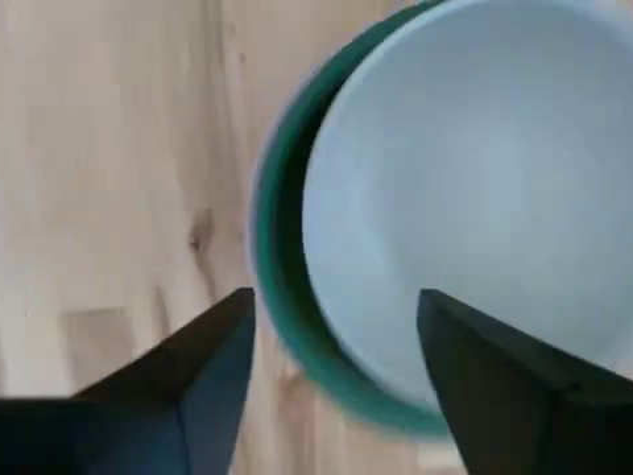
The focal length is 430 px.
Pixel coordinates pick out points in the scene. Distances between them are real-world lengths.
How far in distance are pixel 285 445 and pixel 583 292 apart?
0.677 feet

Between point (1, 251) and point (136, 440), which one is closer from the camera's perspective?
point (136, 440)

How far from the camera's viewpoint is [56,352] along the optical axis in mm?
268

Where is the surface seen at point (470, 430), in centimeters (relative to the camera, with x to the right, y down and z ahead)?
(2.9, 3.7, 8.2)

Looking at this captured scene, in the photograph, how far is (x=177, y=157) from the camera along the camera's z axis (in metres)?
0.257

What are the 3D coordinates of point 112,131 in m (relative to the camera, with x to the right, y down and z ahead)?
(-0.123, -0.064, 0.253)

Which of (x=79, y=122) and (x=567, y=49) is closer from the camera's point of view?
(x=567, y=49)

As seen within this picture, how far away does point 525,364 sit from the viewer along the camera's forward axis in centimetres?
6.7

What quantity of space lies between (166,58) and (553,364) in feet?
0.834

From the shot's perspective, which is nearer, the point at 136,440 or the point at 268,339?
the point at 136,440

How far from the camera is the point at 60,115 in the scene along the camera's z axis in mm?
249

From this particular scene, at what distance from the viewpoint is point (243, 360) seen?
0.090 metres

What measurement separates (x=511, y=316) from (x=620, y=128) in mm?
85

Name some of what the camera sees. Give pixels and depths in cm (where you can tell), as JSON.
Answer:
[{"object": "green bowl", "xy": [272, 251], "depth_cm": 17.1}, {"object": "white bowl", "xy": [497, 185]}]

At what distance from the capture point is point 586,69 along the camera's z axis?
0.523 ft

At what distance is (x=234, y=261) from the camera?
10.55 inches

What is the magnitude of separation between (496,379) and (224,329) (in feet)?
0.157

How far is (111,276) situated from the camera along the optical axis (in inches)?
10.40
